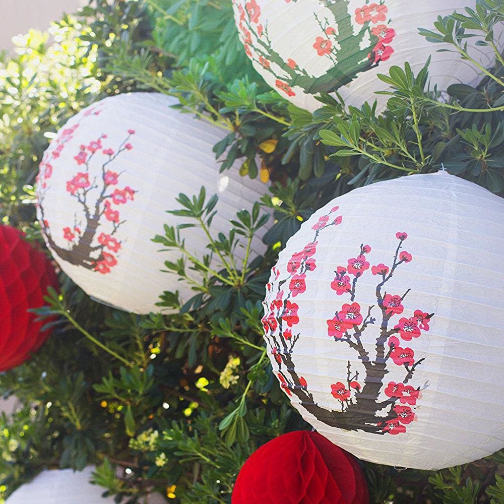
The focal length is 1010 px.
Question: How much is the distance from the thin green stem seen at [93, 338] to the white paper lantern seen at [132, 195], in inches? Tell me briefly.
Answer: approx 12.3 in

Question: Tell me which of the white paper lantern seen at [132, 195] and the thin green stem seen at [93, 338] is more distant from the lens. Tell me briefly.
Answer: The more distant is the thin green stem.

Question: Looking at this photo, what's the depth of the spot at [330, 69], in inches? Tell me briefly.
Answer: The depth is 48.3 in.

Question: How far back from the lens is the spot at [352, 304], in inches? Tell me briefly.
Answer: About 42.0 in from the camera.

